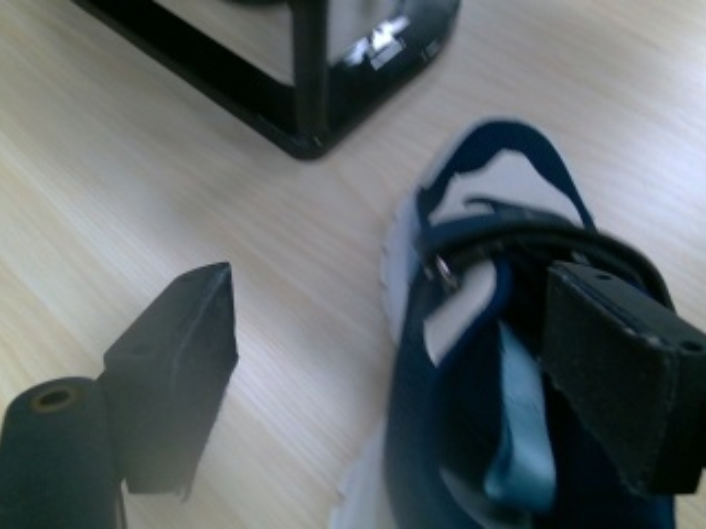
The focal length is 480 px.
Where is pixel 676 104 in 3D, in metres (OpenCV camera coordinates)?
(0.199, -0.099, 0.296)

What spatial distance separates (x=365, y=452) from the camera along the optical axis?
18.6 centimetres

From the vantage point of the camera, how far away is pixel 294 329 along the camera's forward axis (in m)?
0.209

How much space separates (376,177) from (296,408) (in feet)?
0.410

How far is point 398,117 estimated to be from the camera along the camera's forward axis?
0.275 m

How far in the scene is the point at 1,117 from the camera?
25.5 centimetres

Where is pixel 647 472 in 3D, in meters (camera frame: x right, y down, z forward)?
(0.043, 0.030, 0.070)

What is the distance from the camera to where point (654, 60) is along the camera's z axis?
31.6 cm

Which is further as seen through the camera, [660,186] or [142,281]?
[660,186]

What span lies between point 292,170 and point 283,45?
9.8cm

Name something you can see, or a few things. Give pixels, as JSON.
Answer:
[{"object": "sneaker", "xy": [495, 221]}]

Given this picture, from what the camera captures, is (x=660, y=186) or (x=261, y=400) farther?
(x=660, y=186)

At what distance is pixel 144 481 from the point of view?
2.73 inches

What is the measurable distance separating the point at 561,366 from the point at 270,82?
229mm

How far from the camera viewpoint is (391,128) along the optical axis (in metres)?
0.270

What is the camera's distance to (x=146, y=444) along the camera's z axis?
69 mm

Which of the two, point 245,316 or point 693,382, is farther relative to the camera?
point 245,316

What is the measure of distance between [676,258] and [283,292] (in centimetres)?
19.5
